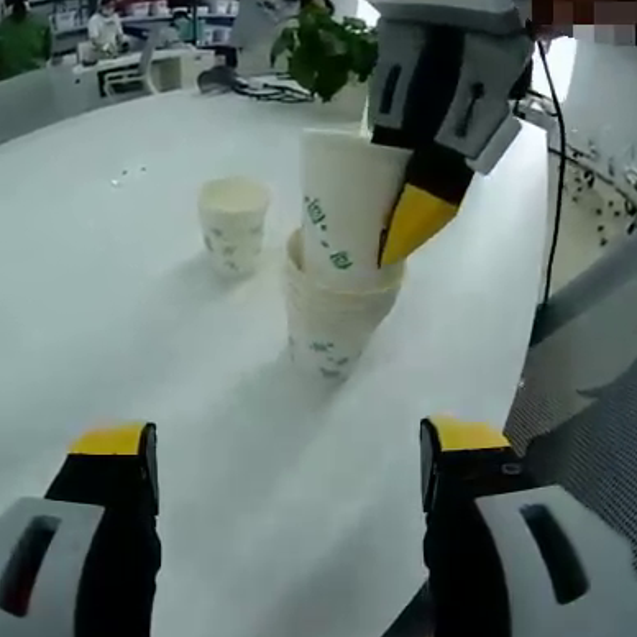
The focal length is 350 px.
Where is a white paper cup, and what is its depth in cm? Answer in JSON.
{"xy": [240, 227], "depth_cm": 31.1}
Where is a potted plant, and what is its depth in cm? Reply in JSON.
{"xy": [332, 54], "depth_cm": 70.6}
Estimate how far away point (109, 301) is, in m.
0.30
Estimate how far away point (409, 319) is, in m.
0.31
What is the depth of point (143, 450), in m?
0.09
